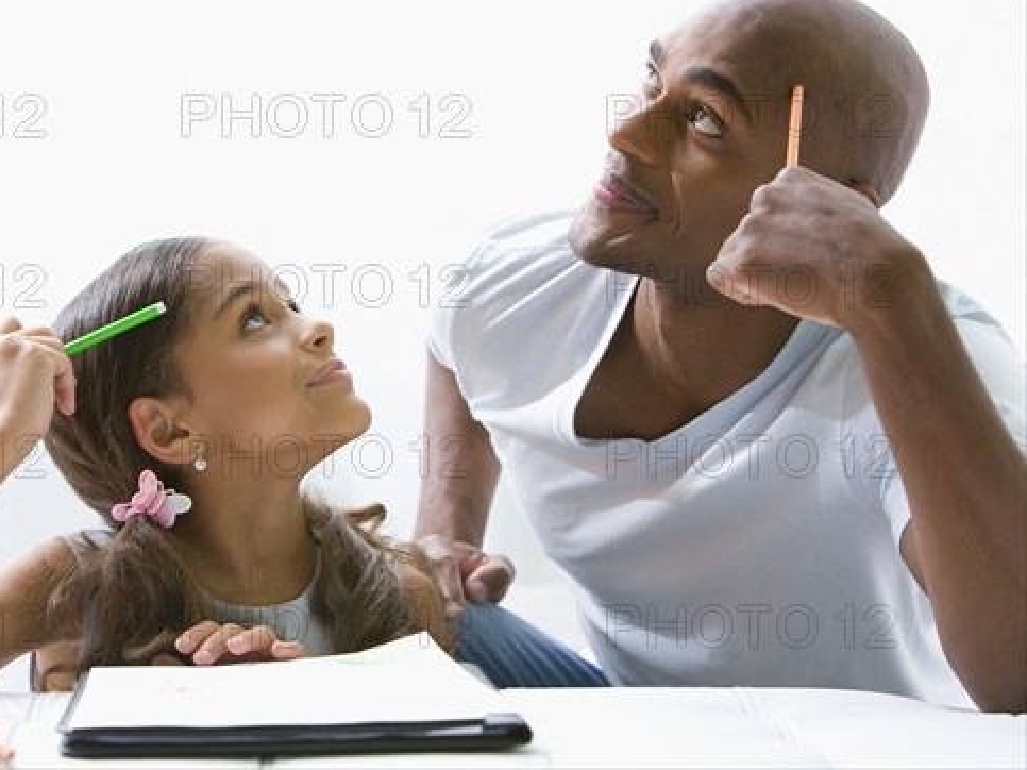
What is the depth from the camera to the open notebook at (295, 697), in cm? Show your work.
Edge pixels: (56, 732), (522, 717)
Real span across the line of sight ≈ 27.1 cm
Span in pixels = sqrt((522 - 56)^2 + (732 - 717)^2) = 466 px
Focal length ≈ 1640 px
Distance = focal length * real span / span in pixels = 1640 * 27.1 / 466 = 95.4 cm
